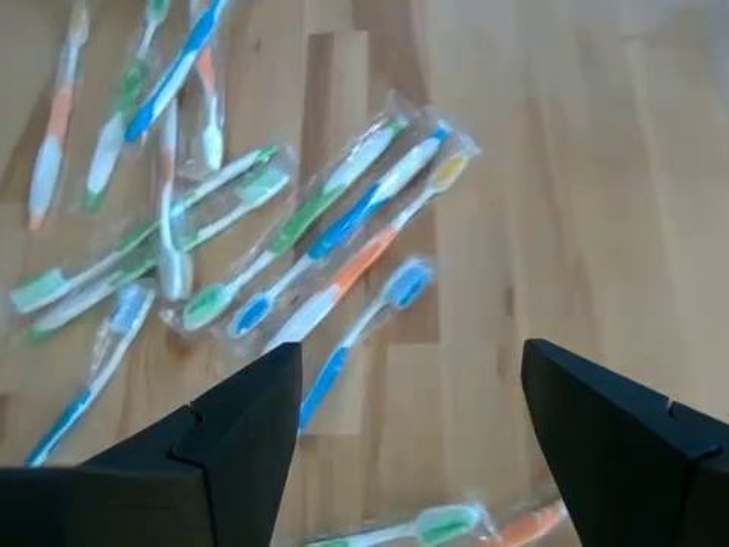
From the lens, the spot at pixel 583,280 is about 28 cm away.
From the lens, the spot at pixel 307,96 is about 34 cm away.
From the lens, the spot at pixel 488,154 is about 31 cm away.
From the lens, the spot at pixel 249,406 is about 7 cm away.
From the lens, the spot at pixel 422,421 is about 26 cm away.
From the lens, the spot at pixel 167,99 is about 33 cm away.
